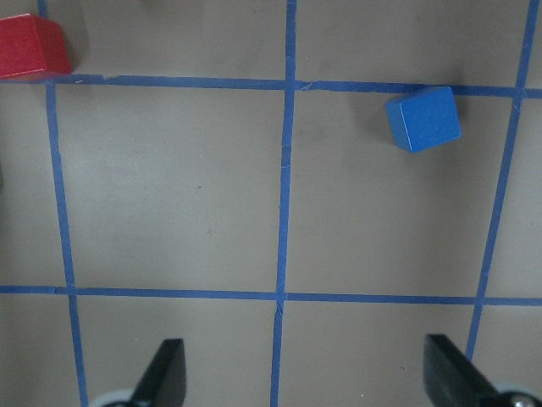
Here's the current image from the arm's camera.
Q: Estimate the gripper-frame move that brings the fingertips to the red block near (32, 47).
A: 22.5cm left, then 17.4cm up, then 20.6cm forward
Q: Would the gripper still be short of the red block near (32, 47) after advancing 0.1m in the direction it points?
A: yes
